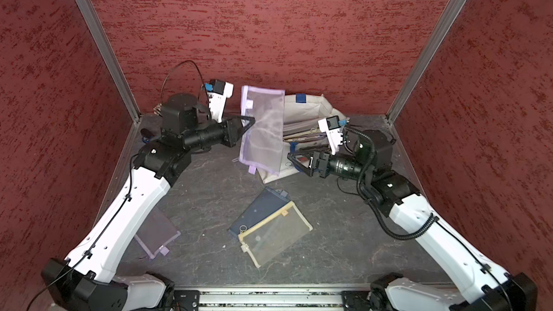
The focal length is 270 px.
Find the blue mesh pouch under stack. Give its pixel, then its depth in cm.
(269, 200), 96.1 cm
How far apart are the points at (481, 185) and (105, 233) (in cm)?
97.5
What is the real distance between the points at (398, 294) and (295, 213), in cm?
37.1
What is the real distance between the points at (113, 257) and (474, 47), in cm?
108.0
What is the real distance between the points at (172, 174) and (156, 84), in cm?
75.9
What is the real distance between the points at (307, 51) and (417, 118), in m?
0.54
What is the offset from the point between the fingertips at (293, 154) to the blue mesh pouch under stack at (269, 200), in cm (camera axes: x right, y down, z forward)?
-4.6, 17.9, 25.3
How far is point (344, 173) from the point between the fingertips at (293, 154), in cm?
14.1
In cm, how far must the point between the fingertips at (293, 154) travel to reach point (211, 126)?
23.9
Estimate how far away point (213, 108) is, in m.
0.59
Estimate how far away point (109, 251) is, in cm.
40.5
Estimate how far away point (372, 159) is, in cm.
54.8
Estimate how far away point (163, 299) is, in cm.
65.1
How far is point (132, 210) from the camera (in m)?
0.44
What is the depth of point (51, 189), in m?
0.74
